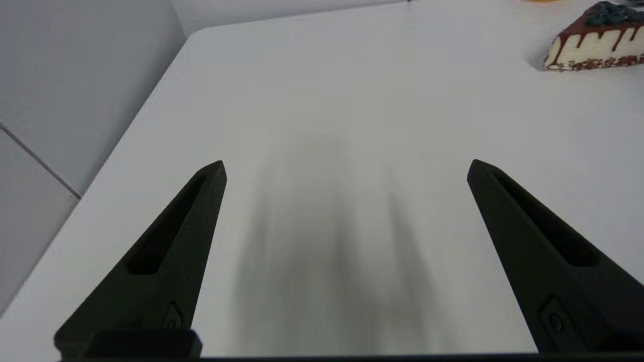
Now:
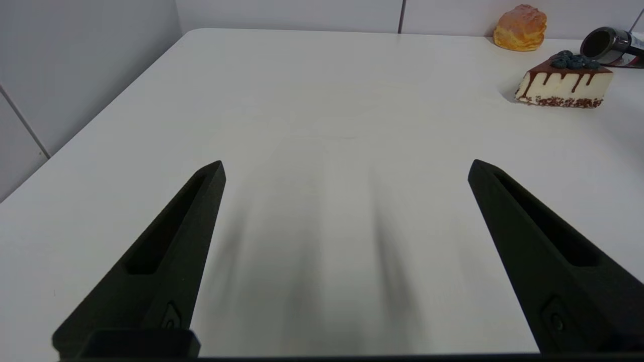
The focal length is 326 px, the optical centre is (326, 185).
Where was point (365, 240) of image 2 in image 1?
[389, 256]
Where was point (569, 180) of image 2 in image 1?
[610, 162]
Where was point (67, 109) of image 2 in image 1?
[89, 143]
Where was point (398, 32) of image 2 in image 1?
[409, 1]
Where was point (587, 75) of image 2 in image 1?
[631, 29]
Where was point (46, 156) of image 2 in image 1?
[78, 193]
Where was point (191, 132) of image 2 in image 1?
[207, 151]
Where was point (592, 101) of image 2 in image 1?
[638, 57]
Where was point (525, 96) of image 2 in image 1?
[556, 63]
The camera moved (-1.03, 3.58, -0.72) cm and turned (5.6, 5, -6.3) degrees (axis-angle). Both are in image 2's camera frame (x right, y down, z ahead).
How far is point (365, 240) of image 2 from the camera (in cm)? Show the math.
Match in image 1: (389, 256)
Lens distortion: small
Corrected for the turn = (389, 256) rotated by (-5.6, -5, 6.3) degrees = (351, 294)
Parallax in y = 294 − 240 = 54 px
Pixels from centre = 294 − 185 = 109 px
Depth = (focal length × move down − pixels from centre × move ahead) ÷ parallax = (326 × 3.58 − 109 × (-0.72)) ÷ 54 = (1167.08 − (-78.48)) ÷ 54 = 1245.56 ÷ 54 = 23.1 cm
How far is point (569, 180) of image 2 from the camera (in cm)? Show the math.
Match in image 1: (610, 162)
Lens distortion: small
Corrected for the turn = (610, 162) rotated by (-5.6, -5, 6.3) degrees = (563, 222)
Parallax in y = 222 − 180 = 42 px
Pixels from centre = 222 − 185 = 37 px
Depth = (focal length × move down − pixels from centre × move ahead) ÷ parallax = (326 × 3.58 − 37 × (-0.72)) ÷ 42 = (1167.08 − (-26.64)) ÷ 42 = 1193.72 ÷ 42 = 28.4 cm
